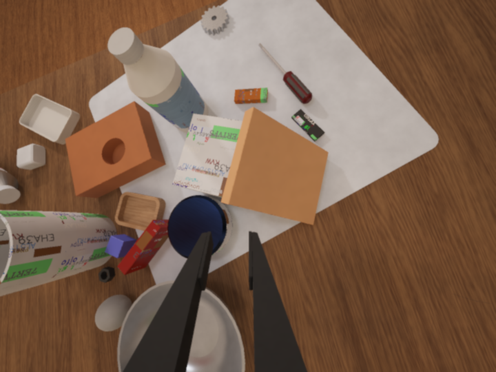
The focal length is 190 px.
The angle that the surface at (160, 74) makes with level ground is 55°.
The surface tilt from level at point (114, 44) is 0°.
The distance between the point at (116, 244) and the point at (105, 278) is 7 cm.
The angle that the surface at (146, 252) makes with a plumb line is 1°.
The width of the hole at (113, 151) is 4 cm.
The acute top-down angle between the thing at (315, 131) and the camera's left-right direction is 52°.
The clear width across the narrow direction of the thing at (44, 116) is 6 cm.
